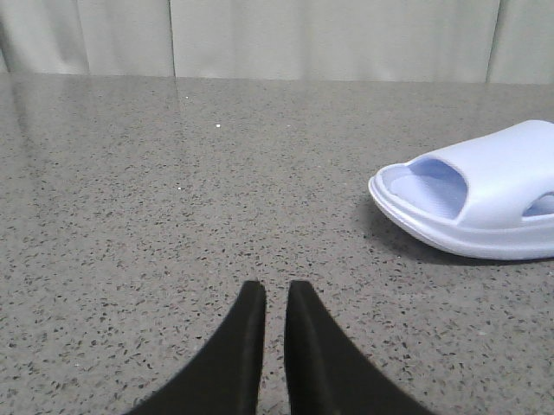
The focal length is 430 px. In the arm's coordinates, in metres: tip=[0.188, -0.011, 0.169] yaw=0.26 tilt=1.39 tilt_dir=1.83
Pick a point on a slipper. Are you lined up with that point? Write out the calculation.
Slipper: at (473, 198)
Spot straight below the gripper: below the picture
Error right in the picture: about 0.109 m
Error up in the picture: about 0.115 m
Picture right, in the arm's axes = (cos(yaw), sin(yaw)) = (cos(0.26), sin(0.26)) = (0.966, 0.257)
Picture up, in the arm's axes = (-sin(yaw), cos(yaw)) = (-0.257, 0.966)
Move = error right * picture right + error up * picture up = 0.109 * (0.966, 0.257) + 0.115 * (-0.257, 0.966) = (0.076, 0.139) m
New position = tip + move = (0.188, -0.011) + (0.076, 0.139) = (0.264, 0.128) m
Distance to move = sqrt(0.076^2 + 0.139^2) = 0.158 m
Lined up (within 0.02 m)? 0.158 >= 0.02, so no
